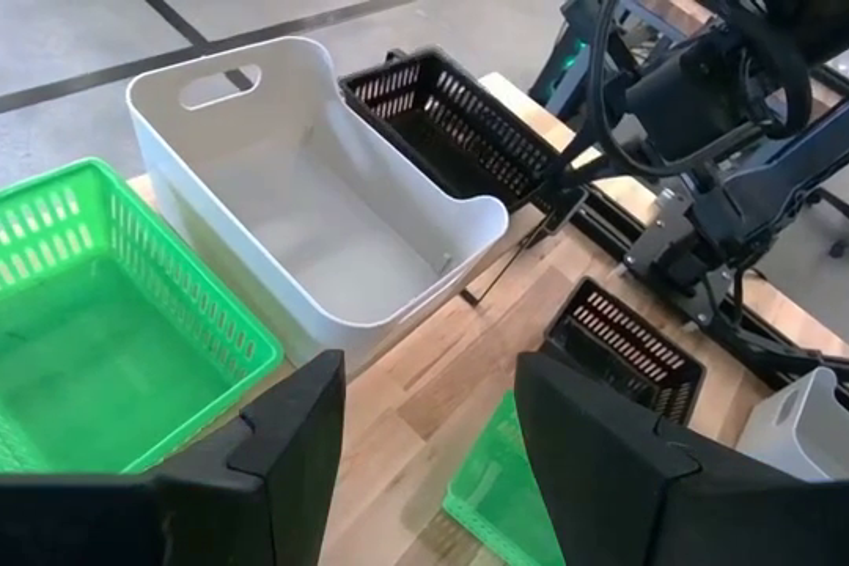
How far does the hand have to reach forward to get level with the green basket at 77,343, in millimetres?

Roughly 143 millimetres ahead of the tips.

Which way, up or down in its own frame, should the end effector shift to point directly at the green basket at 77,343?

Move down.

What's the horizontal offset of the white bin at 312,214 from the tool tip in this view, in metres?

Roughly 0.069 metres left.

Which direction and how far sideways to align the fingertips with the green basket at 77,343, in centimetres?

For the green basket at 77,343: 17.7 centimetres left.

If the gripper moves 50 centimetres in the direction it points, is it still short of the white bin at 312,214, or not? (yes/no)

no

